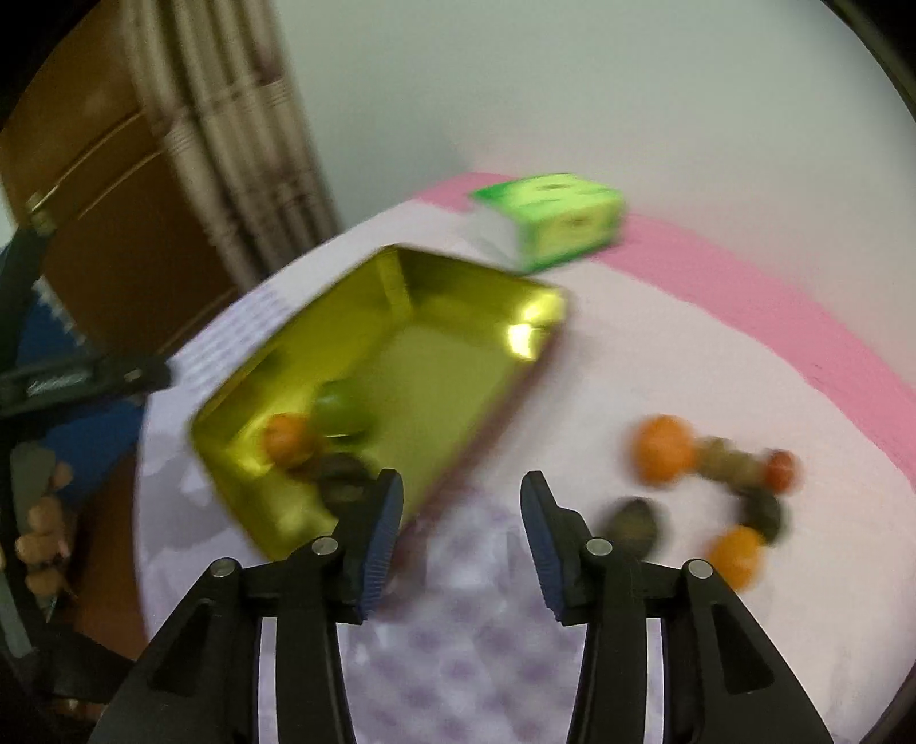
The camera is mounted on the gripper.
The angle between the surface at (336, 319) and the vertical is 2°.
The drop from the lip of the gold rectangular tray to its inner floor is 1.8 inches.
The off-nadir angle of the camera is 41°.
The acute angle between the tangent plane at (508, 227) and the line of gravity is 1°.
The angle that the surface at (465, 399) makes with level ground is 1°.
